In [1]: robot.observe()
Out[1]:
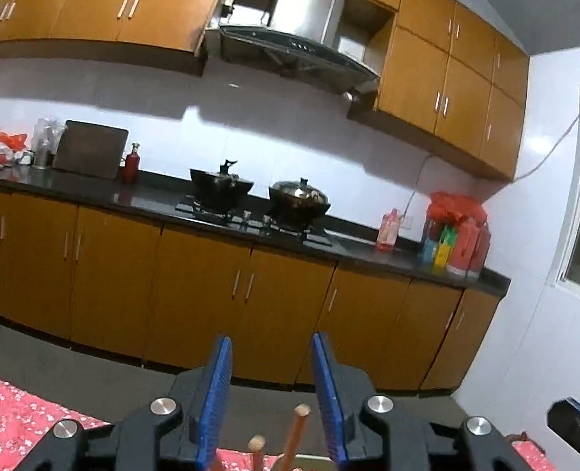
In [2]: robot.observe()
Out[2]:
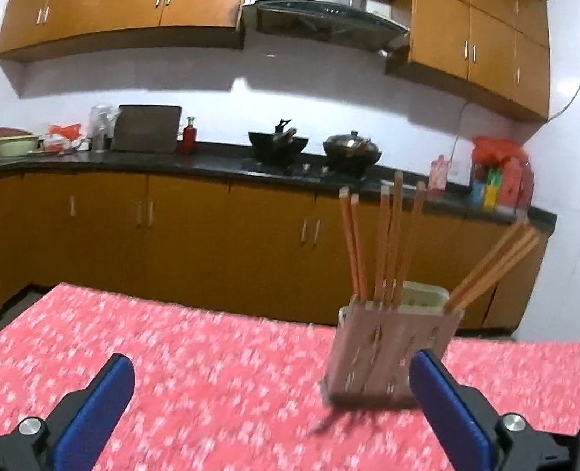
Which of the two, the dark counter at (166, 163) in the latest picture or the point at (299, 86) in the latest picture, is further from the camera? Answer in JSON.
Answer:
{"estimate": "point at (299, 86) in the latest picture"}
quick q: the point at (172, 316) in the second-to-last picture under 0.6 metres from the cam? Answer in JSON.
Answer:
{"estimate": false}
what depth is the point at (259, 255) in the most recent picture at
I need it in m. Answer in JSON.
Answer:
{"estimate_m": 1.53}
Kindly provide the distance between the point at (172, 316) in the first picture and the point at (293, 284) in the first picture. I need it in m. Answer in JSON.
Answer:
{"estimate_m": 0.55}
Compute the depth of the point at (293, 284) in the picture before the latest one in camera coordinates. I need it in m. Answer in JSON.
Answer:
{"estimate_m": 1.43}
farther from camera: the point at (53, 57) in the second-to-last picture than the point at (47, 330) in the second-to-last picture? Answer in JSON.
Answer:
{"estimate": true}
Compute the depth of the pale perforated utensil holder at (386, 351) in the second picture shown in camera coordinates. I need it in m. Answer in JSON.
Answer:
{"estimate_m": 0.33}
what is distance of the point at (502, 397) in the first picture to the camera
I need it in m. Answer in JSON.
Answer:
{"estimate_m": 1.50}
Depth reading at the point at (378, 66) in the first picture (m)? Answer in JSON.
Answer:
{"estimate_m": 1.60}
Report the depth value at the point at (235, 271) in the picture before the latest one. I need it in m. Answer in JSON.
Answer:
{"estimate_m": 1.37}
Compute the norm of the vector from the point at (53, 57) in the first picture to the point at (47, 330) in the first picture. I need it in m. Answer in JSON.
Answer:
{"estimate_m": 1.61}
